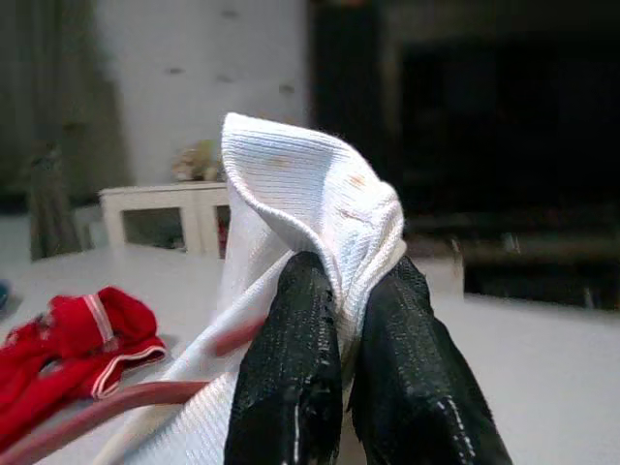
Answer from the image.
Q1. How far from the camera would you say the spot at pixel [327, 192] is in millimetres? No need to be exact.
A1. 98

Q2. Is the gap between the camera and the spot at pixel [260, 298] smaller than 50mm? Write 1 for yes and 0 for no.
A2. 0

Q3. Out of the spot at pixel [265, 202] and the spot at pixel [278, 339], which is closer in?
A3. spot at pixel [278, 339]

Q4. Depth estimate for the spot at pixel [361, 351], please. Measure in millimetres. No need to be exact.
A4. 71

